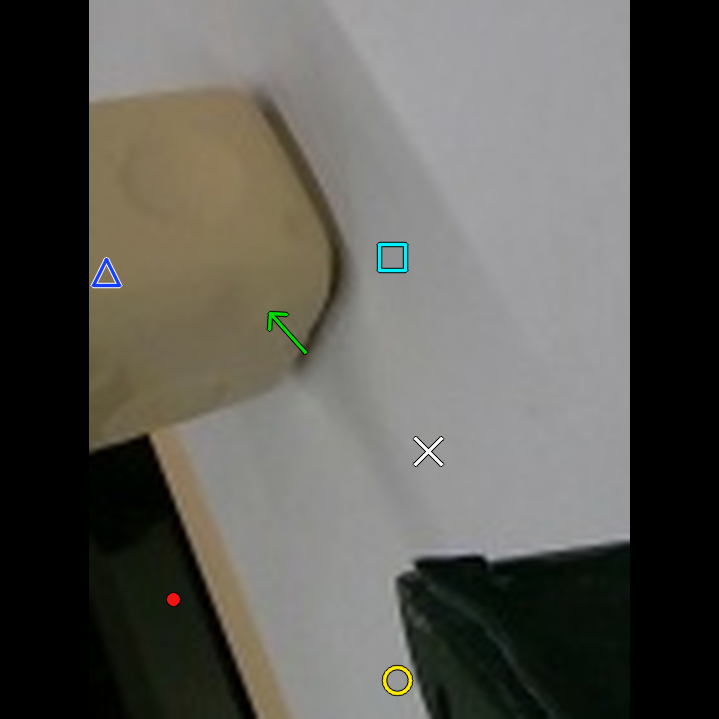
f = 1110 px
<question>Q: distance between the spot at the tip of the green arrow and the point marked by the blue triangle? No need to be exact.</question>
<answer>5cm</answer>
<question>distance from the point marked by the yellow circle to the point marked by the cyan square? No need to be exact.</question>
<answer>14cm</answer>
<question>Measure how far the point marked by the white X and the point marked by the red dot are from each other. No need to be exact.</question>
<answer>152cm</answer>
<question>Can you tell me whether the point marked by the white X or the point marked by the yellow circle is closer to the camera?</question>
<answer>the point marked by the white X</answer>
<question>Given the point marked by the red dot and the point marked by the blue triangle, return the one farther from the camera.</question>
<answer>the point marked by the red dot</answer>
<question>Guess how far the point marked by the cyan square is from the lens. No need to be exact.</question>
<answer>31cm</answer>
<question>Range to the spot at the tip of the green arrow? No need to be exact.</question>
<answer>33cm</answer>
